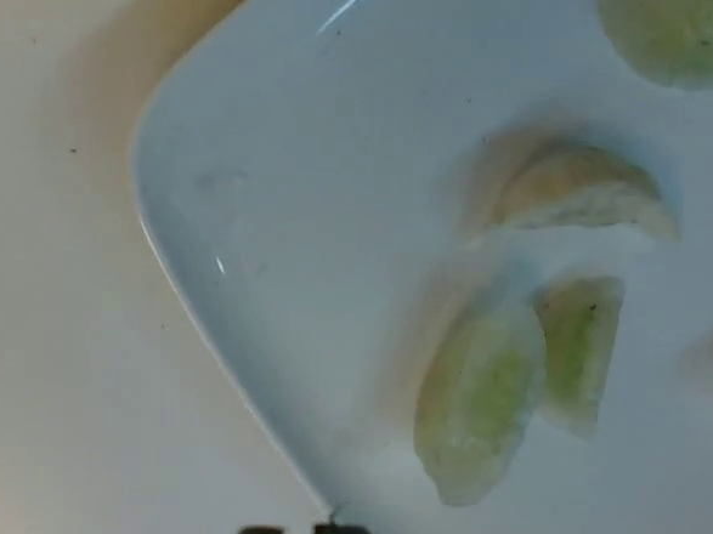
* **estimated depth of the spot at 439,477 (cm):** 30.5
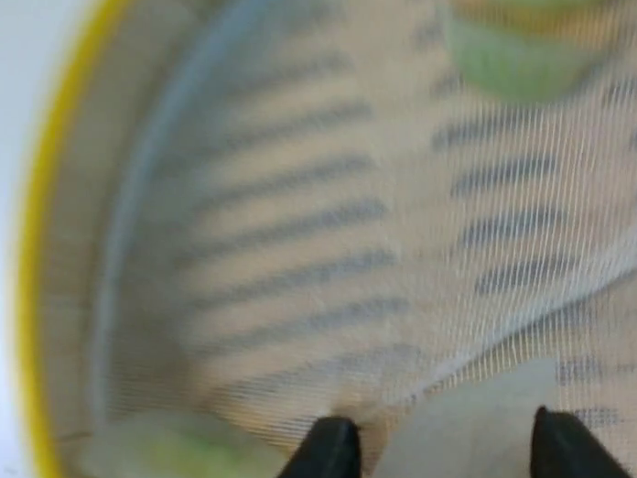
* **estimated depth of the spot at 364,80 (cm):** 24.4
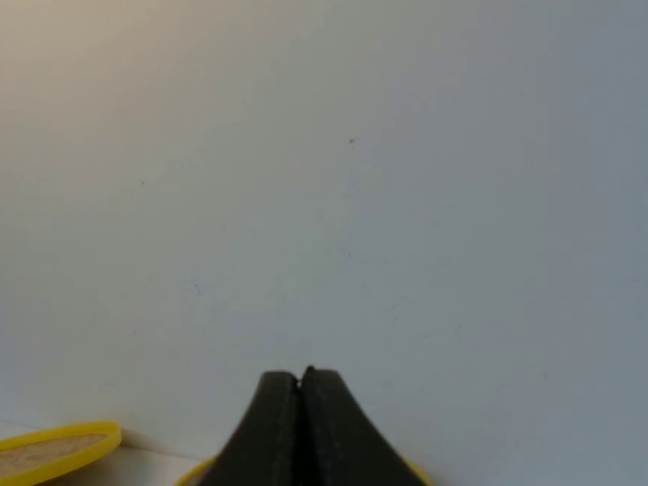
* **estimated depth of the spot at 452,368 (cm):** 67.5
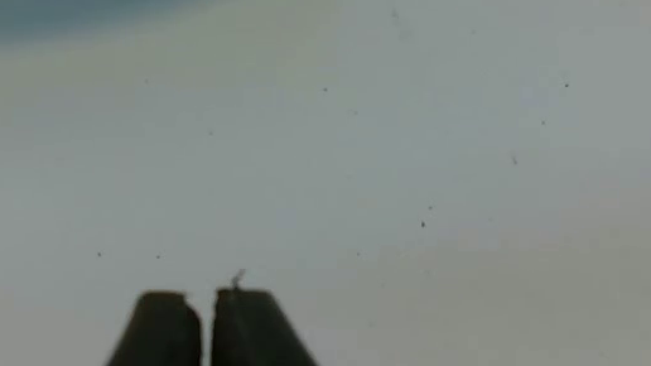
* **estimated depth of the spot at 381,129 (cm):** 33.8
